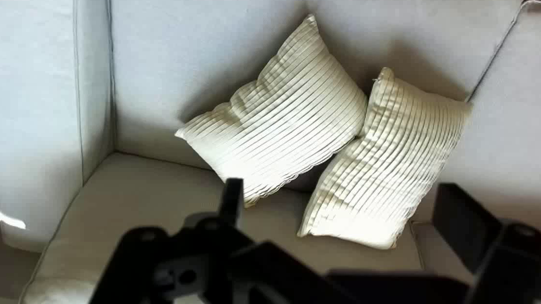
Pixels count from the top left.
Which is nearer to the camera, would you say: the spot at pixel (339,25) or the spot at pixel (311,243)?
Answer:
The spot at pixel (339,25)
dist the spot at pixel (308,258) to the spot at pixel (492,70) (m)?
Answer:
Around 0.628 metres
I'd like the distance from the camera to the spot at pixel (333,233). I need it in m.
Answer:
Around 0.890 metres
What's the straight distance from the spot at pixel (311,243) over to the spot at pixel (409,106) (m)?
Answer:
Around 0.410 metres
